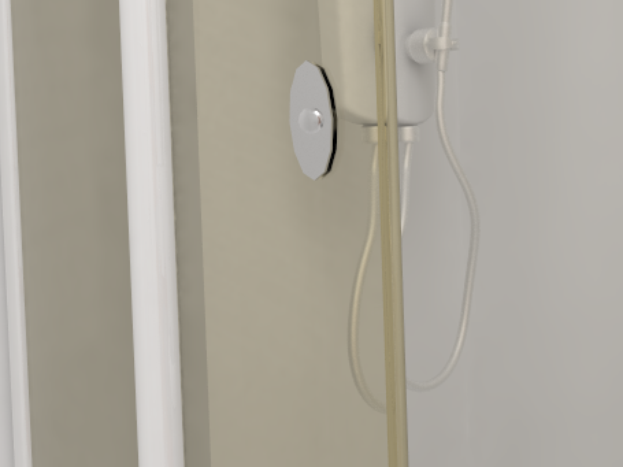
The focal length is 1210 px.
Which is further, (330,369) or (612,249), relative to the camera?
(612,249)

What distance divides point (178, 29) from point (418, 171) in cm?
86

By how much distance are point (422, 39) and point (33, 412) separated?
0.70 m

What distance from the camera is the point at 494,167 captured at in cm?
201

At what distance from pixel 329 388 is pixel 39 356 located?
43cm

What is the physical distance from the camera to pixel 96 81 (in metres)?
1.27

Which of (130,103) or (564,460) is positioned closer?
(130,103)

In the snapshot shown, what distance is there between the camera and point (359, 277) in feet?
3.69

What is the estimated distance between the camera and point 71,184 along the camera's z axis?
132cm

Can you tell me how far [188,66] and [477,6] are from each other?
3.09 ft

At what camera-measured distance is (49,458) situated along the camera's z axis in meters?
1.41

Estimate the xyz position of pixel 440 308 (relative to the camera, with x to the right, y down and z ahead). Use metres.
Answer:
(0.22, 0.13, 2.03)

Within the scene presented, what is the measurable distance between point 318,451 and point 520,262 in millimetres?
910

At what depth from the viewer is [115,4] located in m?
1.24

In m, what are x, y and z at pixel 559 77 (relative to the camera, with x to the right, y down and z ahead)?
(0.39, -0.25, 1.90)

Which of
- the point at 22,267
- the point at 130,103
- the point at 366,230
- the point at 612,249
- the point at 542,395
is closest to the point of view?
the point at 366,230

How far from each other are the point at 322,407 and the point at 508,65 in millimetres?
983

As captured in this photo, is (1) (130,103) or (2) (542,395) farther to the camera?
(2) (542,395)

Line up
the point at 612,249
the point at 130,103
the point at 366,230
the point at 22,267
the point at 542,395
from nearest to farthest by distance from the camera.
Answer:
the point at 366,230
the point at 130,103
the point at 22,267
the point at 612,249
the point at 542,395

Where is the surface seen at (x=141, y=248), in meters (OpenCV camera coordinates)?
(-0.17, 0.01, 1.21)

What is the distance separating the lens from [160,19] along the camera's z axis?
1193 millimetres

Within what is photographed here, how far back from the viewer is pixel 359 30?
1.11 metres

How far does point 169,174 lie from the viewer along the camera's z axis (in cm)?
121
